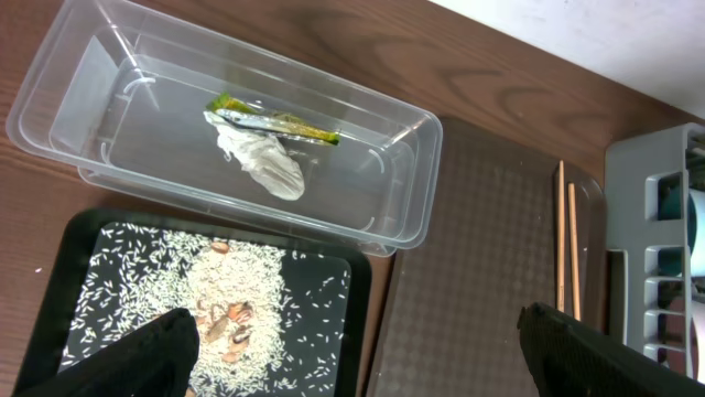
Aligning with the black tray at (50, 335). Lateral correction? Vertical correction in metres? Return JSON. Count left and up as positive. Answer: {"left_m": 0.257, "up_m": -0.163}
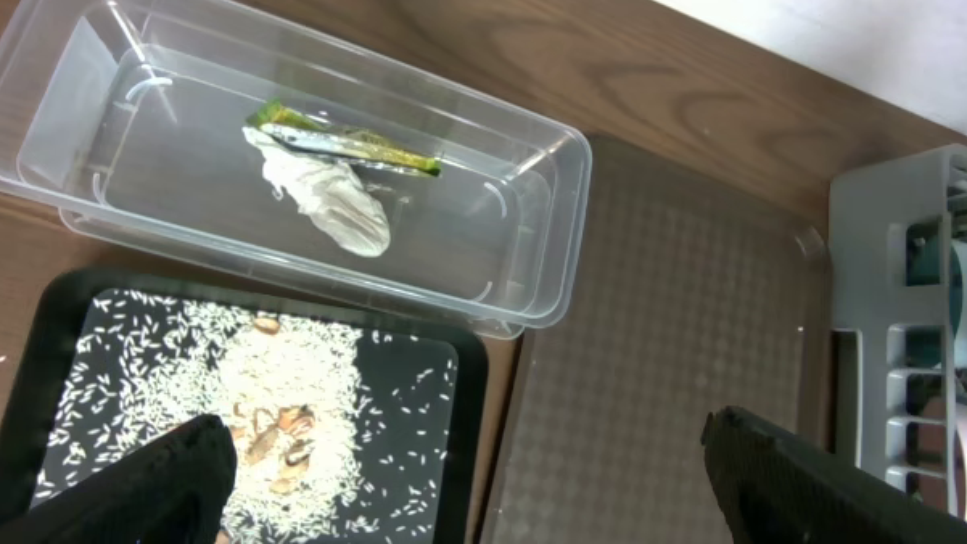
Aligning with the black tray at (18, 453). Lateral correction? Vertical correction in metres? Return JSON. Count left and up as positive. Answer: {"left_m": 0.257, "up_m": -0.162}
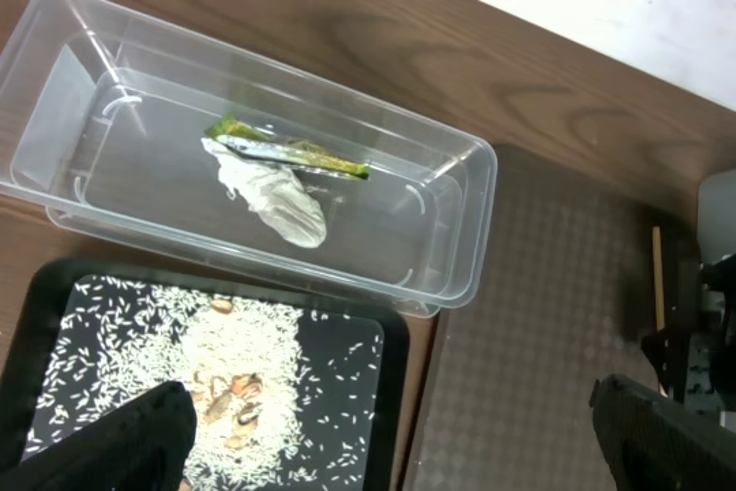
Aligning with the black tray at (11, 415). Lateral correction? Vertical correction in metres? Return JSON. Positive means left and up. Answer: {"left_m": 0.257, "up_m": -0.163}
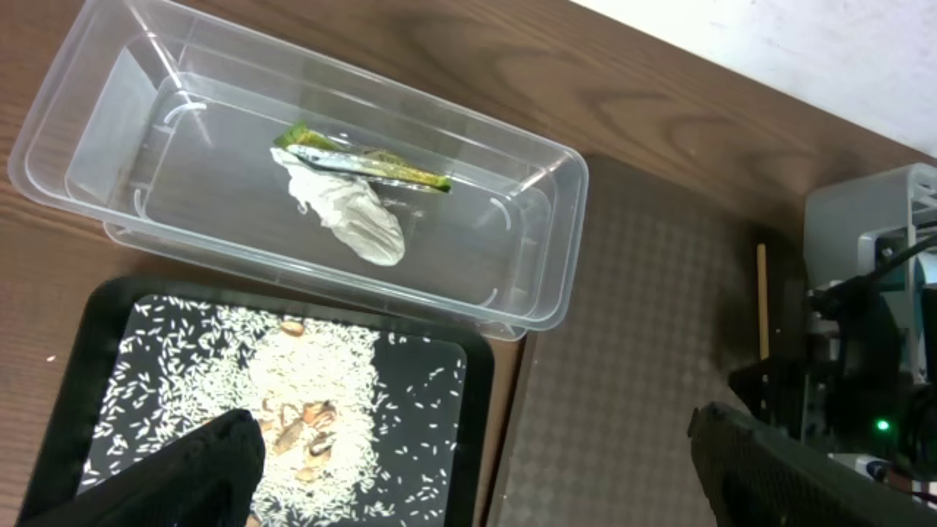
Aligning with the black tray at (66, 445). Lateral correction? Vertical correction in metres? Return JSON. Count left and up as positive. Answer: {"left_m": 0.257, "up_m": -0.163}
